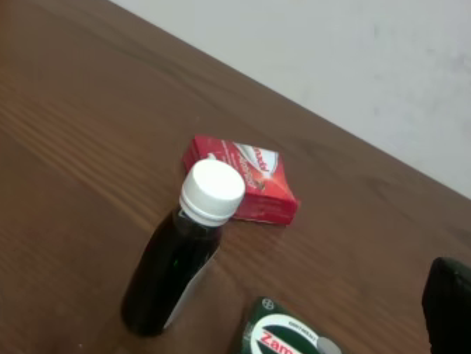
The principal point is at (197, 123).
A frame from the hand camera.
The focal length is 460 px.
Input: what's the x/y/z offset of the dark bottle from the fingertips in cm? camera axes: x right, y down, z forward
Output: (-0.6, 2.7, 13.4)
